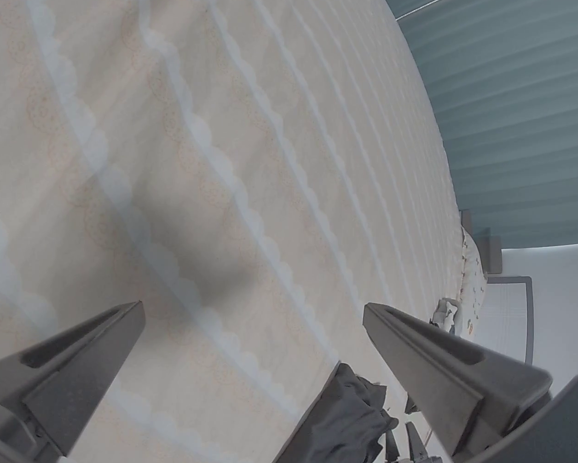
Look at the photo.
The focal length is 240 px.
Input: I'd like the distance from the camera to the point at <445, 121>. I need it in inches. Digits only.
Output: 48.8
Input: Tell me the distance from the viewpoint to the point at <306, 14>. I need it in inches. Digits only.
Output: 10.1
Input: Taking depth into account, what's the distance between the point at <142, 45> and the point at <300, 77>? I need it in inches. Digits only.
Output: 6.9
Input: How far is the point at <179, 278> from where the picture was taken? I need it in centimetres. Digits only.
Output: 14.5
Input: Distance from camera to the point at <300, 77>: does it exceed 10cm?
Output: yes
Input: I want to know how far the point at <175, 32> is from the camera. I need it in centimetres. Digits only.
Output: 13.0
